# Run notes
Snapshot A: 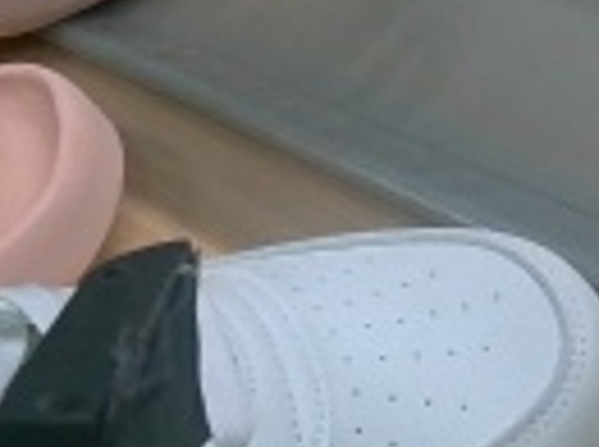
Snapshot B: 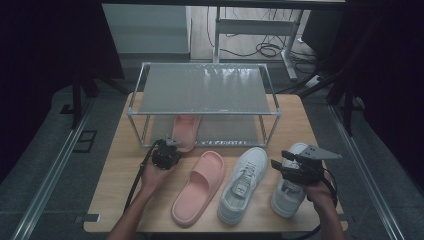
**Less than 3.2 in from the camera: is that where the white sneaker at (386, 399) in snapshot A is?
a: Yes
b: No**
b

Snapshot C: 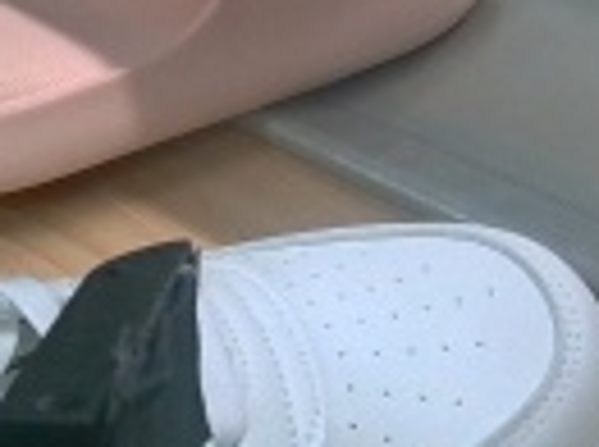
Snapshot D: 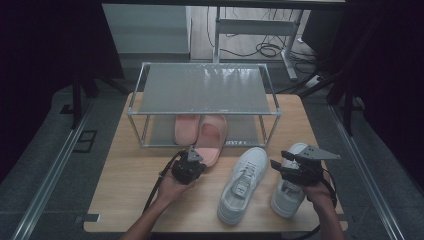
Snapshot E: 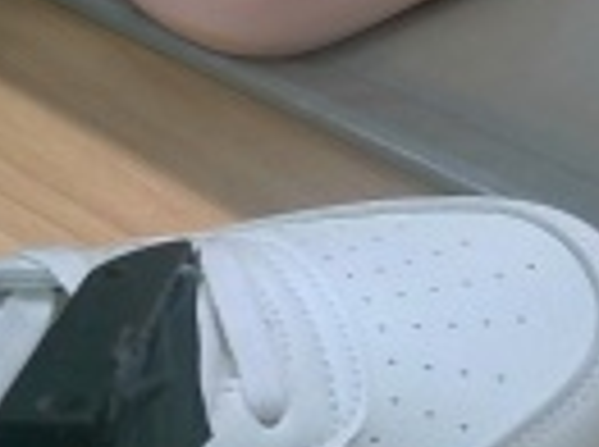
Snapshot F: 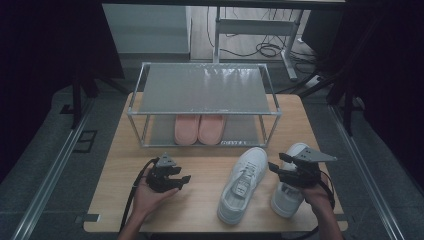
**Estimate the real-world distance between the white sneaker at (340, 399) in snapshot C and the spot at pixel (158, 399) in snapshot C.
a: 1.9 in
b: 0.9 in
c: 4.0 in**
c

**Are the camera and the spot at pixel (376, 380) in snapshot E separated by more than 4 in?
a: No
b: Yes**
b

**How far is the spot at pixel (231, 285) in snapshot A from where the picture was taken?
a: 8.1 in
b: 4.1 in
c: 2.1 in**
a

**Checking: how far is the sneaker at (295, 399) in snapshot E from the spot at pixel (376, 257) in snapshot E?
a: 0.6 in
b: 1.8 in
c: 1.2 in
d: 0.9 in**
b

